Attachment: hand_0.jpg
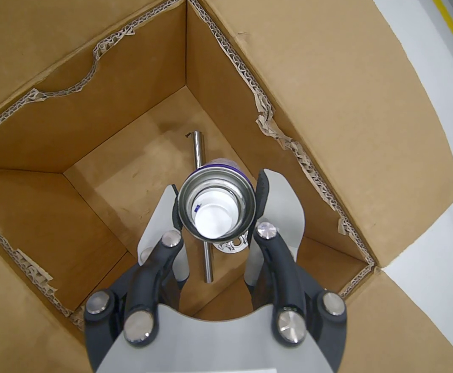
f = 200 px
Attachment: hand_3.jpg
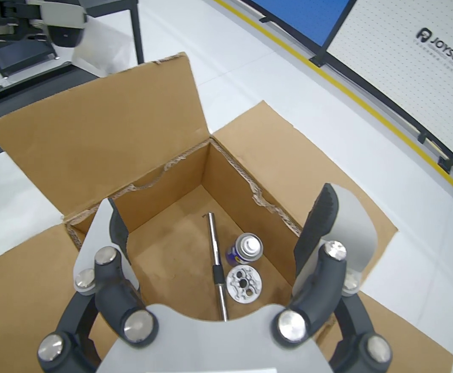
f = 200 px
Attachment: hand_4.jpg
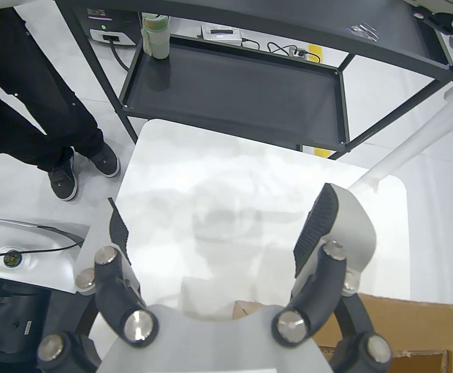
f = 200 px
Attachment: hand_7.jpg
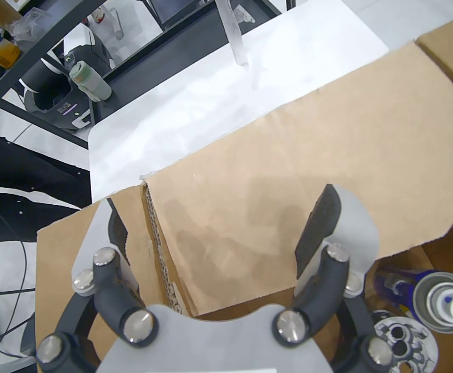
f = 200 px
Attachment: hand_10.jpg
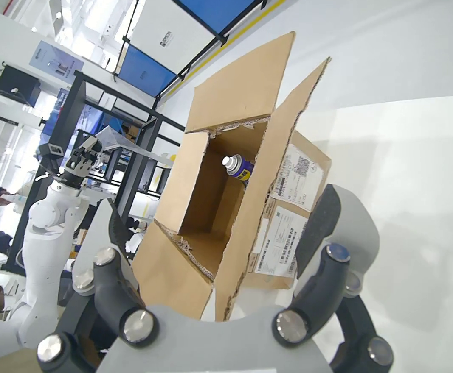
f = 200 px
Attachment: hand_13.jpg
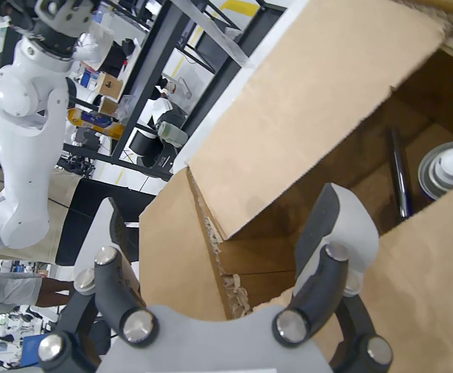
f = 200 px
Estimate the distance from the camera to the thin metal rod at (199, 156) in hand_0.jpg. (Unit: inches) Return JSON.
{"value_in": 11.5}
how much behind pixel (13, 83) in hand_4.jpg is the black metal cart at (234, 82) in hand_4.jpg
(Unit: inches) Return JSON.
{"value_in": 9.2}
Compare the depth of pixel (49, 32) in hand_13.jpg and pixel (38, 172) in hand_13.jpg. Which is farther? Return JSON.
{"value": "pixel (38, 172) in hand_13.jpg"}
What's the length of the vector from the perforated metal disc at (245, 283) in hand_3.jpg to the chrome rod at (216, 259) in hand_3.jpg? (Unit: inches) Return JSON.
{"value_in": 2.8}
